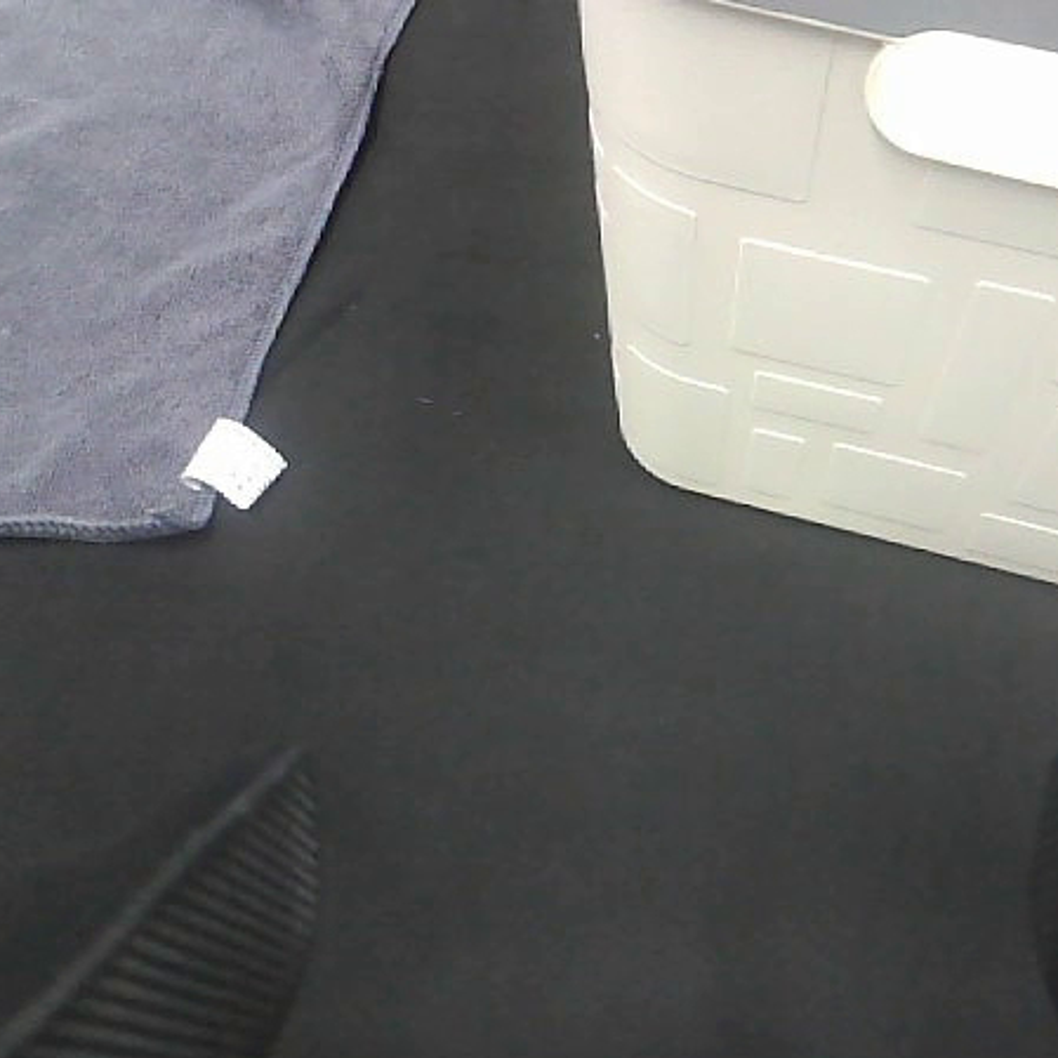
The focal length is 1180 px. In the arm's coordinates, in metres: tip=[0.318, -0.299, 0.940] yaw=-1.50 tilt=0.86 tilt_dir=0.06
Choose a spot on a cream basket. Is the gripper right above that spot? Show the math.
Cream basket: at (986, 354)
Spot straight below the gripper: (652, 1029)
Error right in the image ≈ 0.082 m
Error up in the image ≈ 0.147 m
Image right, in the arm's axes = (cos(yaw), sin(yaw)) = (cos(-1.50), sin(-1.50)) = (0.071, -0.997)
Image up, in the arm's axes = (-sin(yaw), cos(yaw)) = (0.997, 0.071)
Move = error right × image right + error up × image up = 0.082 × (0.071, -0.997) + 0.147 × (0.997, 0.071) = (0.152, -0.071) m
Goal = tip + move = (0.318, -0.299) + (0.152, -0.071) = (0.470, -0.370) m
Distance to move = √(0.152² + (-0.071)²) = 0.168 m
Lined up (within 0.02 m)? 0.168 ≥ 0.02, so no
